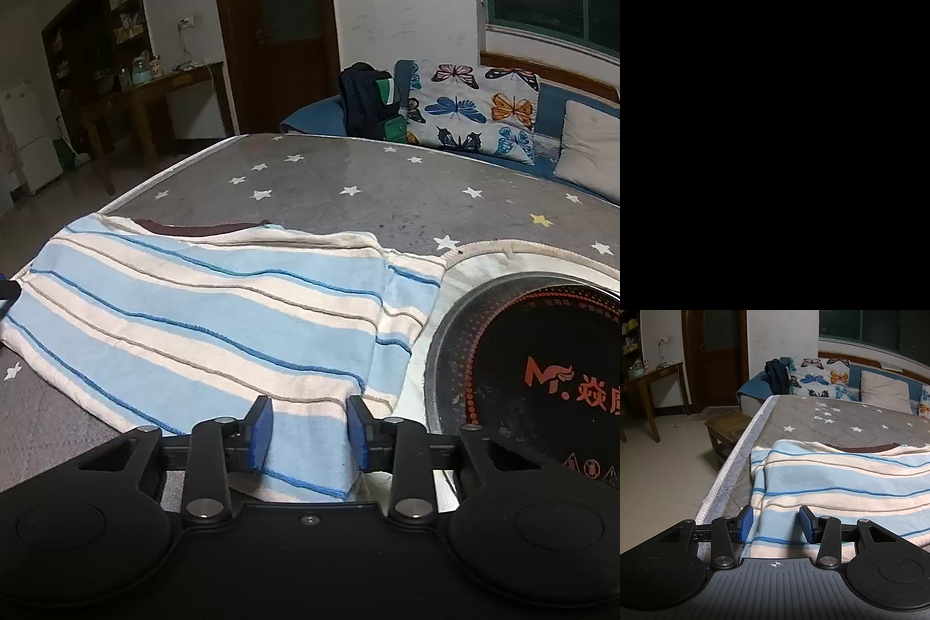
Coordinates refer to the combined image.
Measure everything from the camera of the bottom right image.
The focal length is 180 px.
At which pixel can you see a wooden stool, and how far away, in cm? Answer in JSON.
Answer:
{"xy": [726, 431], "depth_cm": 96.1}

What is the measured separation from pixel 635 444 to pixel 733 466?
2244 mm

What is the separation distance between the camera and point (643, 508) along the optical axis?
39.84 inches

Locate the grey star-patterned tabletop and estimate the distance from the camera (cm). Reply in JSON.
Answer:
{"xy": [836, 422], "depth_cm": 40.5}

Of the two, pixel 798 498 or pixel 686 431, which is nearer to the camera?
pixel 798 498

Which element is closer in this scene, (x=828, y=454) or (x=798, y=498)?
(x=798, y=498)

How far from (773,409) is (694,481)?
1.016m

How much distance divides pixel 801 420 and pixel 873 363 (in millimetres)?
2005

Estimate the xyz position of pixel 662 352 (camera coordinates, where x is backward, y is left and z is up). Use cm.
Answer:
(-172.9, 154.8, 155.9)

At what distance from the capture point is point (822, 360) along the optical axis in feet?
4.939

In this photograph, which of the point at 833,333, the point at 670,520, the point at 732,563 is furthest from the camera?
the point at 833,333

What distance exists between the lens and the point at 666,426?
2027 millimetres

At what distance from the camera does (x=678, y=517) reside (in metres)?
0.988

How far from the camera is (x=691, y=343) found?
1.725 m

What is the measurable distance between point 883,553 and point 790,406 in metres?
0.472

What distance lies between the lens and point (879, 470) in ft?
0.767

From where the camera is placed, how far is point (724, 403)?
2407mm

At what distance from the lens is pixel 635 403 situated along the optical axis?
87.02 inches

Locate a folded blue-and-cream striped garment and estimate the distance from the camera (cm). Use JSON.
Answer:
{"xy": [860, 481], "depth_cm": 21.4}

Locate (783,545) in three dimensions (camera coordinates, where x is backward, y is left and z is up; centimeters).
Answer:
(-14.5, -0.7, -7.0)
